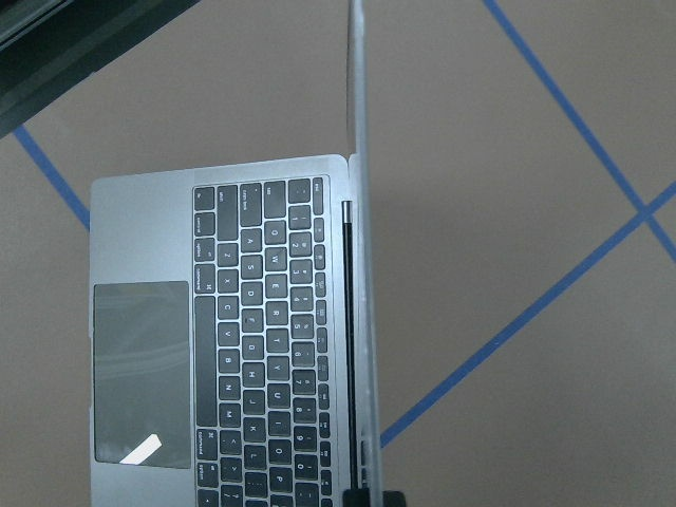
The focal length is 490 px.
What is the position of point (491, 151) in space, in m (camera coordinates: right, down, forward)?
(0.145, -0.098, 0.463)

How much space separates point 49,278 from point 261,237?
0.212 meters

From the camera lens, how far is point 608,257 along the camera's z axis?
46.6 centimetres

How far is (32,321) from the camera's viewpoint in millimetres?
399

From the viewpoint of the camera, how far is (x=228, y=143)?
0.443 m

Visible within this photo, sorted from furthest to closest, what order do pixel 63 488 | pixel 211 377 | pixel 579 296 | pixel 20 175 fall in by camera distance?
pixel 579 296
pixel 20 175
pixel 63 488
pixel 211 377

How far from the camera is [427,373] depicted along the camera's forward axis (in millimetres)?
432

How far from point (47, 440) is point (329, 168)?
0.315m

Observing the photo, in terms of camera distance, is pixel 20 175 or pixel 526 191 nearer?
pixel 20 175

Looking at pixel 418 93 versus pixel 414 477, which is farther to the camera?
pixel 418 93

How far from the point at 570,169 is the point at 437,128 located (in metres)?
0.136

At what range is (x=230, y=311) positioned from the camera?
317 millimetres

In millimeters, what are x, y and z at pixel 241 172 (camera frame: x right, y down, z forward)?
(-64, -54, 322)

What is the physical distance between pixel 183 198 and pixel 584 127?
1.267 ft

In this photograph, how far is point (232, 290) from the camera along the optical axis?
1.041ft

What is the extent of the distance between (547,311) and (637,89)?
9.69 inches

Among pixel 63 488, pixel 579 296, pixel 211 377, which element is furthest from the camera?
pixel 579 296

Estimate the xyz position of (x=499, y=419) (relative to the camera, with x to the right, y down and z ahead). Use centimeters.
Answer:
(14.4, 14.7, 43.7)

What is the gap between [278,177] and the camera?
31.8 cm

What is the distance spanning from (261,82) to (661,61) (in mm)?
405

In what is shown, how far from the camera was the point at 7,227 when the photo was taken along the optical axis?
0.407m

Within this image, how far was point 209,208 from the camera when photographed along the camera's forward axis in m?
0.323
